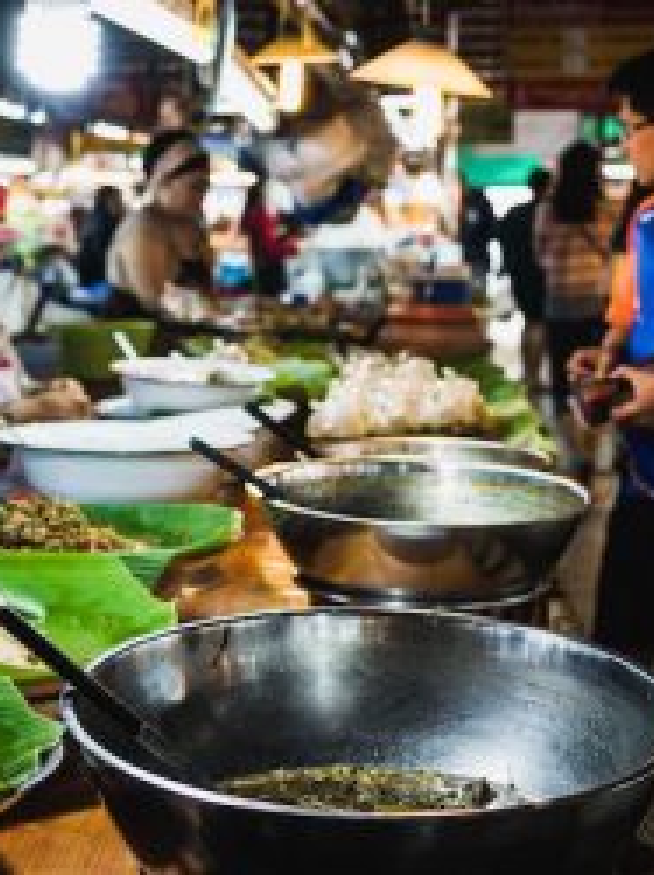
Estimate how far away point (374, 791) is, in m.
1.630
